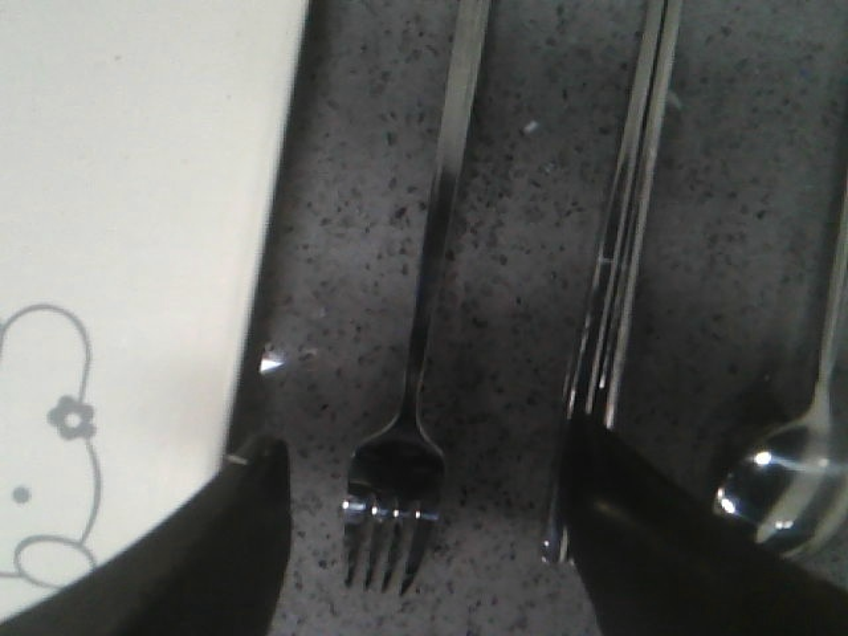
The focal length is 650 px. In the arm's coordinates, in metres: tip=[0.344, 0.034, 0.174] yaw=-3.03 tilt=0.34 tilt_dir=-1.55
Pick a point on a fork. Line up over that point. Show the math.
Fork: at (395, 477)
Where the gripper would land: (427, 419)
Error right in the picture ≈ -0.009 m
Error up in the picture ≈ -0.014 m
Picture right, in the arm's axes = (cos(yaw), sin(yaw)) = (cos(-3.03), sin(-3.03)) = (-0.994, -0.111)
Picture up, in the arm's axes = (-sin(yaw), cos(yaw)) = (0.111, -0.994)
Move = error right * picture right + error up * picture up = -0.009 * (-0.994, -0.111) + (-0.014) * (0.111, -0.994) = (0.007, 0.015) m
Target = tip + move = (0.344, 0.034) + (0.007, 0.015) = (0.351, 0.049) m
Length of the move = sqrt(0.007^2 + 0.015^2) = 0.017 m
Lined up before moving (within 0.02 m)? 0.017 < 0.02, so yes
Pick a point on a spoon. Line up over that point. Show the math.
Spoon: at (785, 493)
Where the gripper would land: (427, 419)
Error right in the picture ≈ 0.097 m
Error up in the picture ≈ -0.023 m
Picture right, in the arm's axes = (cos(yaw), sin(yaw)) = (cos(-3.03), sin(-3.03)) = (-0.994, -0.111)
Picture up, in the arm's axes = (-sin(yaw), cos(yaw)) = (0.111, -0.994)
Move = error right * picture right + error up * picture up = 0.097 * (-0.994, -0.111) + (-0.023) * (0.111, -0.994) = (-0.099, 0.012) m
Target = tip + move = (0.344, 0.034) + (-0.099, 0.012) = (0.245, 0.046) m
Length of the move = sqrt((-0.099)^2 + 0.012^2) = 0.100 m
Lined up before moving (within 0.02 m)? 0.100 >= 0.02, so no
